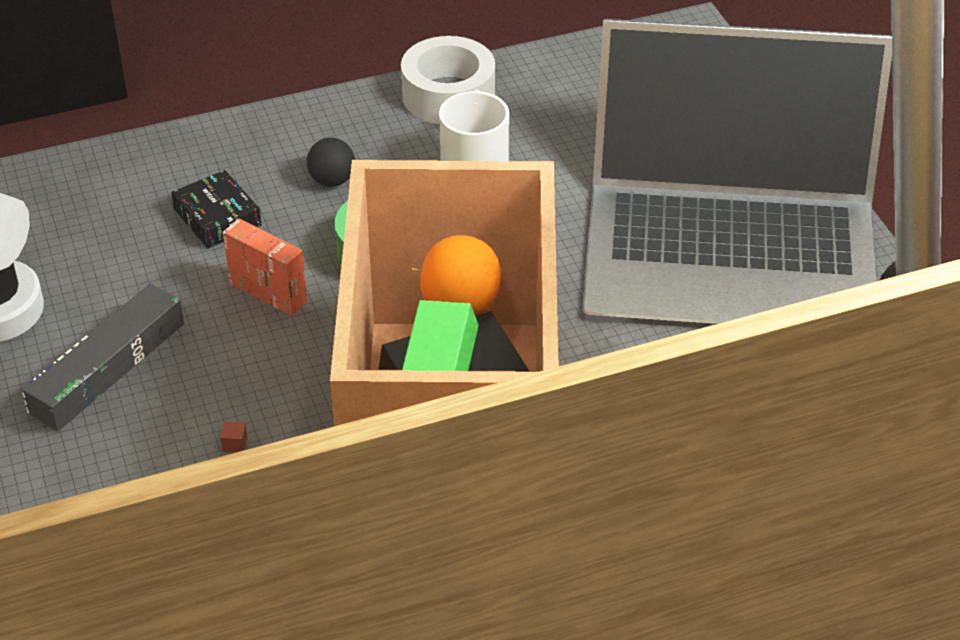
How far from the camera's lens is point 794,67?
2001 mm

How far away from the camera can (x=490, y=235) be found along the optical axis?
1843 mm

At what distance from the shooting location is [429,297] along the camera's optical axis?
1752mm

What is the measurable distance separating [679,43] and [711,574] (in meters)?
0.70

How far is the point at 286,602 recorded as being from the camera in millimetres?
1354

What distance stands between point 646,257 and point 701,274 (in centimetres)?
6.5

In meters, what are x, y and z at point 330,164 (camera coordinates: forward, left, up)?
(2.059, 0.170, 0.177)

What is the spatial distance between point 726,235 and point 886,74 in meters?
0.25

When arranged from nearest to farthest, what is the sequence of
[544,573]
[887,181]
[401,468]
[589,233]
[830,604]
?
1. [401,468]
2. [544,573]
3. [830,604]
4. [589,233]
5. [887,181]

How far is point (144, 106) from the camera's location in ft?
12.11

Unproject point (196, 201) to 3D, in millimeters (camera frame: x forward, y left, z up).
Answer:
(2039, 320, 134)

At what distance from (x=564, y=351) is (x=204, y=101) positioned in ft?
6.46

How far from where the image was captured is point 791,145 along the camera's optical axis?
80.30 inches

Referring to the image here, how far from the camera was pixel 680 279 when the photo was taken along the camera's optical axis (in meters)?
1.97

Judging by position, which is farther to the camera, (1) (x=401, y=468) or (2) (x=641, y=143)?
(2) (x=641, y=143)

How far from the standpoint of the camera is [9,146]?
141.81 inches

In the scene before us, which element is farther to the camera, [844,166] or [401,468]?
[844,166]
